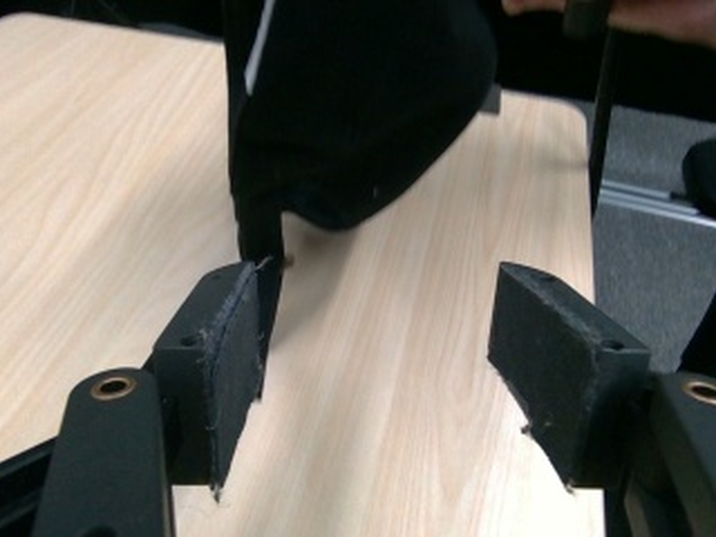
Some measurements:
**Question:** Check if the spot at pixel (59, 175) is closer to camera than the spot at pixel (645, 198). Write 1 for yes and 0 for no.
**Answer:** 1

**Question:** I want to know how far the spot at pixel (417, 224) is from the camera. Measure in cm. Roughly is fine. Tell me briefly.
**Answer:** 34 cm.

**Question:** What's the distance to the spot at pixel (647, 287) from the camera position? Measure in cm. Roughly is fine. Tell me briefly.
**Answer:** Close to 120 cm.

